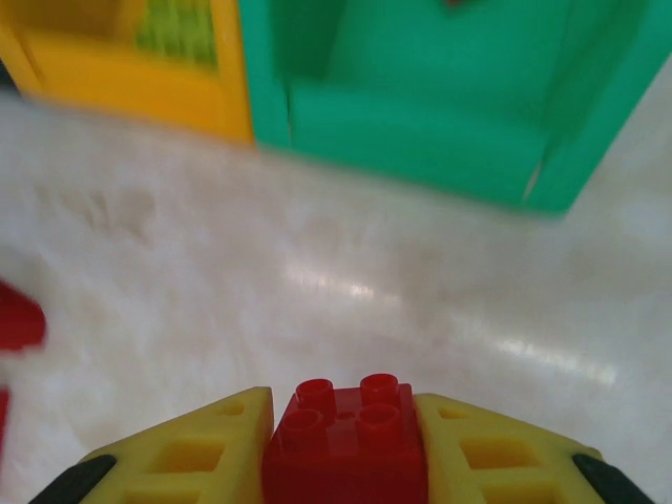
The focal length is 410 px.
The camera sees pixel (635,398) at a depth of 163 mm.
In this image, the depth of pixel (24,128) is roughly 229 mm.
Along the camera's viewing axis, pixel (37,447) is 213 mm out.
